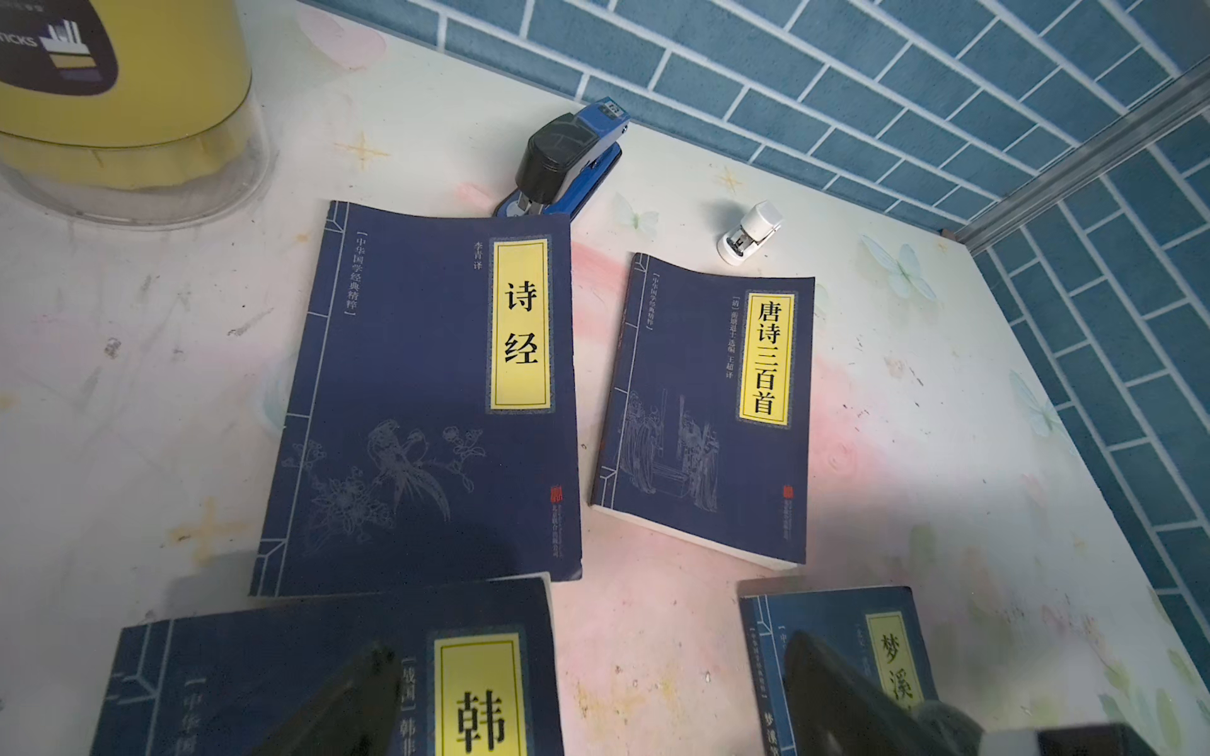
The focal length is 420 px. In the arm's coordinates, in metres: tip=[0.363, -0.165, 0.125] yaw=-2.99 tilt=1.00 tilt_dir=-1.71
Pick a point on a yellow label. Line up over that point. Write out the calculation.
Yellow label: at (476, 675)
Spot straight below the gripper: (529, 640)
Error right in the picture ≈ -0.014 m
Error up in the picture ≈ -0.009 m
Picture right, in the arm's axes = (cos(yaw), sin(yaw)) = (cos(-2.99), sin(-2.99)) = (-0.989, -0.151)
Picture up, in the arm's axes = (-sin(yaw), cos(yaw)) = (0.151, -0.989)
Move = error right × picture right + error up × picture up = -0.014 × (-0.989, -0.151) + (-0.009) × (0.151, -0.989) = (0.012, 0.011) m
Goal = tip + move = (0.363, -0.165) + (0.012, 0.011) = (0.375, -0.154) m
Distance to move = √(0.012² + 0.011²) = 0.016 m
Lined up to begin with (within 0.02 m)? 0.016 < 0.02, so yes
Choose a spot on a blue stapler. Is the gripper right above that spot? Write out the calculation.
Blue stapler: at (573, 150)
Spot straight below the gripper: (529, 640)
Error right in the picture ≈ 0.011 m
Error up in the picture ≈ 0.232 m
Picture right, in the arm's axes = (cos(yaw), sin(yaw)) = (cos(-2.99), sin(-2.99)) = (-0.989, -0.151)
Picture up, in the arm's axes = (-sin(yaw), cos(yaw)) = (0.151, -0.989)
Move = error right × picture right + error up × picture up = 0.011 × (-0.989, -0.151) + 0.232 × (0.151, -0.989) = (0.024, -0.231) m
Goal = tip + move = (0.363, -0.165) + (0.024, -0.231) = (0.387, -0.396) m
Distance to move = √(0.024² + (-0.231)²) = 0.232 m
Lined up (within 0.02 m)? 0.232 ≥ 0.02, so no
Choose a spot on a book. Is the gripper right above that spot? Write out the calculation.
Book: at (426, 486)
Spot straight below the gripper: (529, 640)
Error right in the picture ≈ -0.036 m
Error up in the picture ≈ 0.057 m
Picture right, in the arm's axes = (cos(yaw), sin(yaw)) = (cos(-2.99), sin(-2.99)) = (-0.989, -0.151)
Picture up, in the arm's axes = (-sin(yaw), cos(yaw)) = (0.151, -0.989)
Move = error right × picture right + error up × picture up = -0.036 × (-0.989, -0.151) + 0.057 × (0.151, -0.989) = (0.044, -0.051) m
Goal = tip + move = (0.363, -0.165) + (0.044, -0.051) = (0.407, -0.216) m
Distance to move = √(0.044² + (-0.051)²) = 0.067 m
Lined up (within 0.02 m)? 0.067 ≥ 0.02, so no
